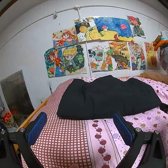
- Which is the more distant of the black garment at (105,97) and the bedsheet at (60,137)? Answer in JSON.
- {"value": "black garment"}
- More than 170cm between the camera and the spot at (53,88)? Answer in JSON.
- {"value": false}
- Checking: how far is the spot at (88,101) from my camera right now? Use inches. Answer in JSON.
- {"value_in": 11.4}
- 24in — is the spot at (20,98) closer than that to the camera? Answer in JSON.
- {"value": false}
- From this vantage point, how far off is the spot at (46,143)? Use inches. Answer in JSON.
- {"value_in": 6.5}
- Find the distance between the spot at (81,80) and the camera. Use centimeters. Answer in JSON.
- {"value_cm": 49.8}
